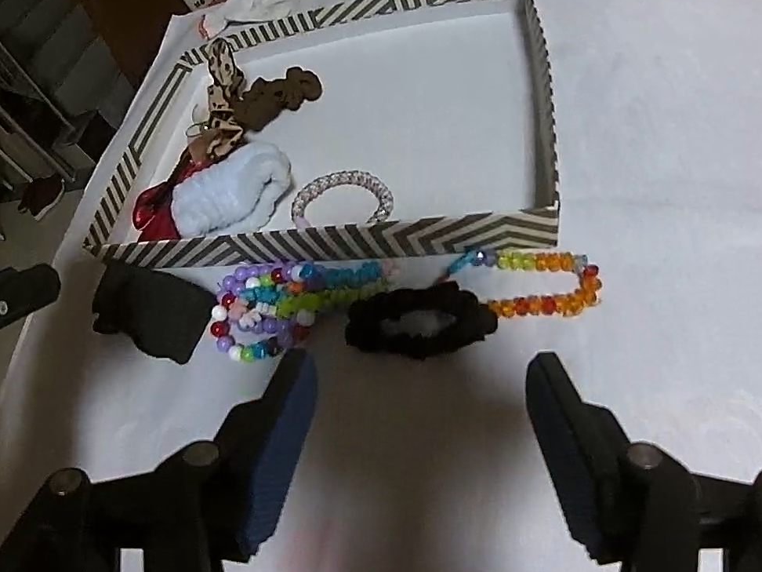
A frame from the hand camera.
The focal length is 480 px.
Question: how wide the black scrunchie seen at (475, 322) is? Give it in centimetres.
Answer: 3.4

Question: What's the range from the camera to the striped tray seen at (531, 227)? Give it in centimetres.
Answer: 22.1

